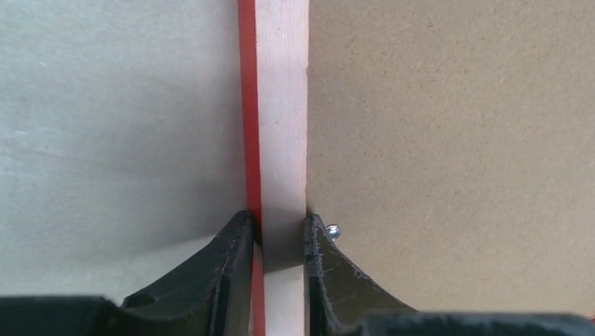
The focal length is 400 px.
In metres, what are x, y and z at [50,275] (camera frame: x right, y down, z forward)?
(-0.082, 0.036, 0.135)

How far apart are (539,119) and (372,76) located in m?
0.091

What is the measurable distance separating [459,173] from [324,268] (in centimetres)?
10.5

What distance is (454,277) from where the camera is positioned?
0.201 meters

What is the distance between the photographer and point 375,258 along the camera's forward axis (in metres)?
0.177

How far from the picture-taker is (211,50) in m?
0.122

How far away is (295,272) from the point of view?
0.295 ft

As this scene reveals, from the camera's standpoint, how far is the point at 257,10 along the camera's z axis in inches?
4.37

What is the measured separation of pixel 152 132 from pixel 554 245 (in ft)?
0.724

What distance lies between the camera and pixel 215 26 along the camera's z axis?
0.119 meters

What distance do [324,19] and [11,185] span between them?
0.107 metres

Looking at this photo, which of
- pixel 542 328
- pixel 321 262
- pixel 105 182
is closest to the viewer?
pixel 542 328

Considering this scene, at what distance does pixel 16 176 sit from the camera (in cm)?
11.8

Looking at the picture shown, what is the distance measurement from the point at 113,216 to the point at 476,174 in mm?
148

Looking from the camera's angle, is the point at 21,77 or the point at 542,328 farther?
the point at 21,77

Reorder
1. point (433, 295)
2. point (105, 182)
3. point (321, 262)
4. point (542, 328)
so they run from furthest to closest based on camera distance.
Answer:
point (433, 295) > point (105, 182) > point (321, 262) > point (542, 328)

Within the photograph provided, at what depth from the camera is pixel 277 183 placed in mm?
133

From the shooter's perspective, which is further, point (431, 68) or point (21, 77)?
point (431, 68)

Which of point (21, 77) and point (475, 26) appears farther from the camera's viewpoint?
point (475, 26)

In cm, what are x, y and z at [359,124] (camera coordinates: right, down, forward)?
(2.2, -1.6, 14.5)

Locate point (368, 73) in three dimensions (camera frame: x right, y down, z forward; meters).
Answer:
(0.025, -0.033, 0.138)

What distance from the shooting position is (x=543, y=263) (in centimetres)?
22.8

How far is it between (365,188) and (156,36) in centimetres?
9.3
